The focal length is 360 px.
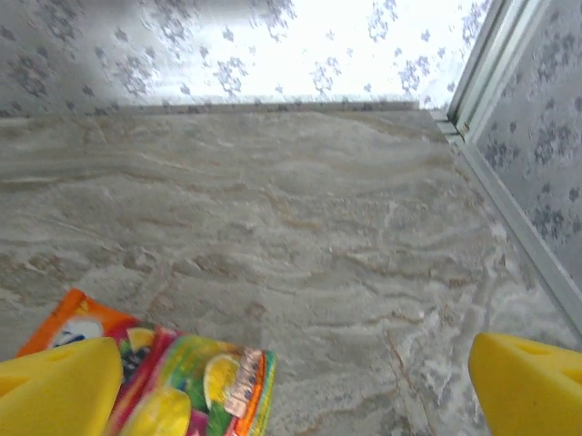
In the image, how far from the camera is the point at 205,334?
0.814ft

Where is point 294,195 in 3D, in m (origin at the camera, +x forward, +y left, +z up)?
(0.343, -0.002, 0.022)

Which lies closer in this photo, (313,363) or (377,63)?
(313,363)

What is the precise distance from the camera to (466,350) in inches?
9.76

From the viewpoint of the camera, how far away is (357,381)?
23.1 centimetres

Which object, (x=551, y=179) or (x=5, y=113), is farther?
(x=5, y=113)

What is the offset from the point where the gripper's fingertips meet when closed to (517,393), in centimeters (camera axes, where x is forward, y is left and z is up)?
(-1.8, -4.8, -0.2)

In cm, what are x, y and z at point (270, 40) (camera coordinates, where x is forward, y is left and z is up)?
(40.5, 2.5, 20.4)

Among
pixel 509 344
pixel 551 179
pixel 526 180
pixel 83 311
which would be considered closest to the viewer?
pixel 509 344

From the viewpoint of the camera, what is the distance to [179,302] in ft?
0.864

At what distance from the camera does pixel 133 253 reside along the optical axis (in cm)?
29.1

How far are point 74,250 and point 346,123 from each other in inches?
12.40

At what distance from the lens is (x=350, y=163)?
14.92 inches

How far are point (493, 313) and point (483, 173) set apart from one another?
0.197 m

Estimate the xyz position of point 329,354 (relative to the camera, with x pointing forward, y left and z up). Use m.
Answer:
(0.243, -0.026, -0.093)

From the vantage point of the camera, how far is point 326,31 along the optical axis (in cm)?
40.3

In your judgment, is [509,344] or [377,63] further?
[377,63]

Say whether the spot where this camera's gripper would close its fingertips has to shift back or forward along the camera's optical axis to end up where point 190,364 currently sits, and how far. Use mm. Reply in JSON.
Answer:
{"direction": "forward", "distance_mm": 109}

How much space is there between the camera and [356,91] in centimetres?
46.2

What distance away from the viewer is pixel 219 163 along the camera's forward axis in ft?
1.217

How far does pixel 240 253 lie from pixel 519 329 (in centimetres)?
22.1

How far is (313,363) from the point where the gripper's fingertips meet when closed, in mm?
158

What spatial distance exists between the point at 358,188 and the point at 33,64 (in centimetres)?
38.9

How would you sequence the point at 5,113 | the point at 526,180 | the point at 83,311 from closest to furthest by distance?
the point at 83,311, the point at 526,180, the point at 5,113

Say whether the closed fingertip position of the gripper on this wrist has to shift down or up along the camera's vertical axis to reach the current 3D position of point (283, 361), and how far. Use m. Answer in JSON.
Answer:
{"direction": "down", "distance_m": 0.061}

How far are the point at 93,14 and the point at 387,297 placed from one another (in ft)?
1.326

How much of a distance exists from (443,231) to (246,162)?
0.205 metres
